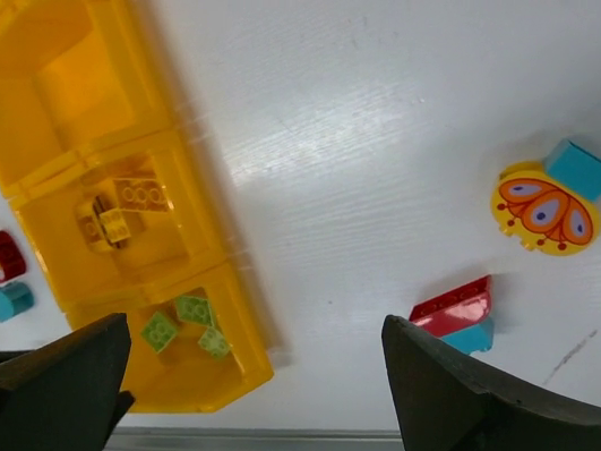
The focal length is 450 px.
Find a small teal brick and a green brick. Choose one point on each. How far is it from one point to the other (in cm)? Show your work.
Small teal brick: pixel (576, 169), depth ≈ 24.8 cm
Green brick: pixel (162, 329), depth ≈ 47.0 cm
Difference in the image plane ≈ 31.2 cm
Depth difference = 47.0 − 24.8 = 22.2 cm
Distance = √(difference in the image plane² + depth difference²) = √(31.2² + 22.2²) = 38.3 cm
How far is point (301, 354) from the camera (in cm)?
42.8
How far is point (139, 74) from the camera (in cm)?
35.0
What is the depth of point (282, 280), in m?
0.405
